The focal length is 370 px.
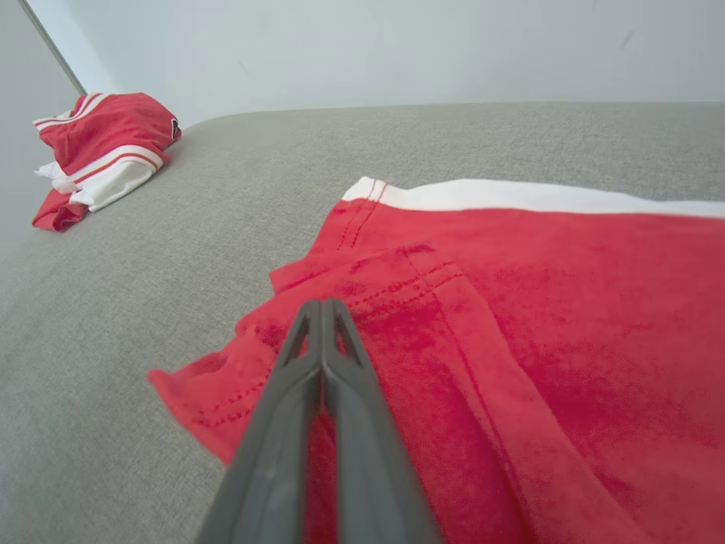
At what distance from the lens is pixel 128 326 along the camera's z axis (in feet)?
0.715

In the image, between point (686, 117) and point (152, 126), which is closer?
point (686, 117)

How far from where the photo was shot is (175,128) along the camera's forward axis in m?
0.442

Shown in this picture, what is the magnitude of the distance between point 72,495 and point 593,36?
569mm

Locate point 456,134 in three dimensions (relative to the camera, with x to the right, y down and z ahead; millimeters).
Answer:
(68, -100, 282)

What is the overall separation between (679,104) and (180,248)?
348 millimetres

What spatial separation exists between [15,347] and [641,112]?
18.48 inches

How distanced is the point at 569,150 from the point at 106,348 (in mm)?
303

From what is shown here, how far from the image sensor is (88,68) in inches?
36.70

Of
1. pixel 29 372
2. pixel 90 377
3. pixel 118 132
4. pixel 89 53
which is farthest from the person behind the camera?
pixel 89 53

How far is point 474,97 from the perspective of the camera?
0.505 metres

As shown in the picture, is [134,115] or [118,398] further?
[134,115]

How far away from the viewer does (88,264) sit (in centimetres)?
29.4

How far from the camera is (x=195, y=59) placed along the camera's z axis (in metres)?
0.747

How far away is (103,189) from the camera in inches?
14.36

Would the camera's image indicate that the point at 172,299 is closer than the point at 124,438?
No

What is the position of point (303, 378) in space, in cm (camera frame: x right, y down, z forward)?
(-1.3, 2.3, 7.9)

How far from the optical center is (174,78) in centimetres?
81.8

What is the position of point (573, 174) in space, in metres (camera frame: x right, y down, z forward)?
(0.113, -0.052, 0.209)

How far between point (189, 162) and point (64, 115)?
0.173m

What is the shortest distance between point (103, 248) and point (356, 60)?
0.443 meters

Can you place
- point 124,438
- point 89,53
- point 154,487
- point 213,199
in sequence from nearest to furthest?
point 154,487 → point 124,438 → point 213,199 → point 89,53

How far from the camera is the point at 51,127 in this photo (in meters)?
0.366
